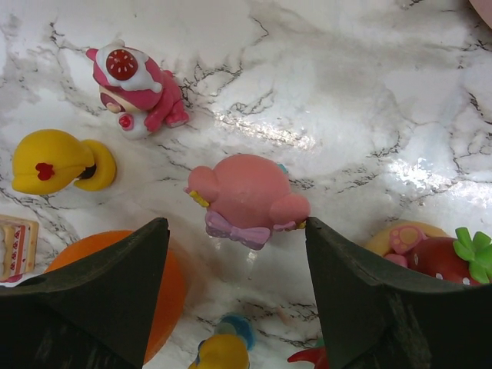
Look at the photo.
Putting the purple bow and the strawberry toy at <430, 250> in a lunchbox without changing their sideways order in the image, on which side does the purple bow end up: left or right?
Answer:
Left
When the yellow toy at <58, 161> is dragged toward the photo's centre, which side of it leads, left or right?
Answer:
Right
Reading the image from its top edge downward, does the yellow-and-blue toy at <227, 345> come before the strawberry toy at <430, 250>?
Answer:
No
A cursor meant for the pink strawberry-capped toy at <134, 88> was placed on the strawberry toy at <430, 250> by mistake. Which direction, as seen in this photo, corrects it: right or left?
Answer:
Left
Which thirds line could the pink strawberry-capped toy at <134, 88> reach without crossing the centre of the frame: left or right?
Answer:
Left
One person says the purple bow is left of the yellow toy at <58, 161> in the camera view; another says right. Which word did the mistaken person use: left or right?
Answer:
Left
